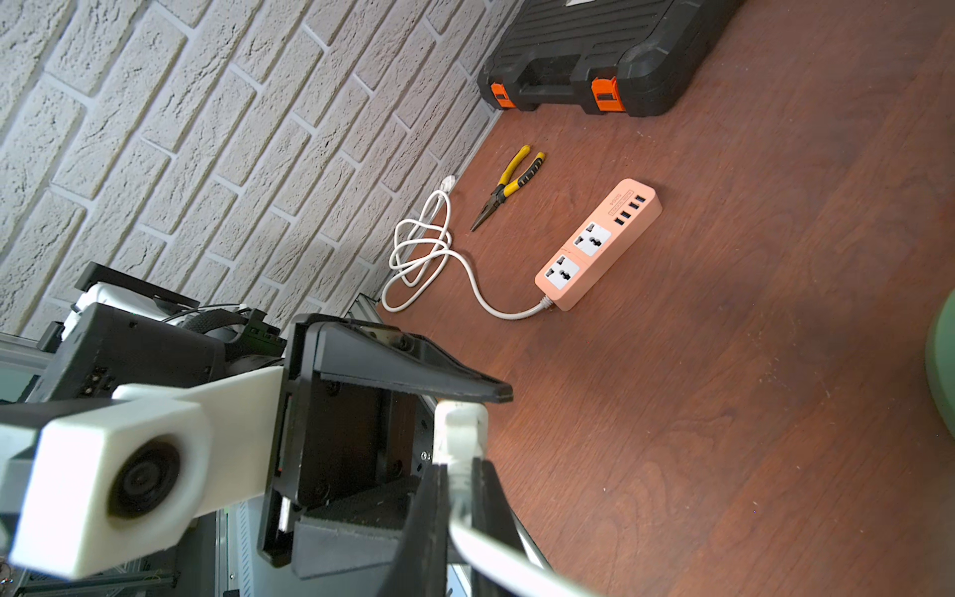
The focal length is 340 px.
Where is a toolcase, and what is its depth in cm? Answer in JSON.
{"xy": [598, 54], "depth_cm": 43.9}
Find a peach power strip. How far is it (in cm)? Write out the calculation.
Position in the image: (624, 214)
Edge pixels: (581, 225), (617, 258)
Apparent size = sqrt((617 - 581)**2 + (258 - 225)**2) = 49 px
Actual size ~ 5.6 cm
Distance from the camera = focal length * actual size / apparent size = 340 * 5.6 / 49 = 38.9 cm
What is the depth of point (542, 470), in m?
0.362
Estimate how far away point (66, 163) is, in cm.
44.5
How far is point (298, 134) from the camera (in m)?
0.560
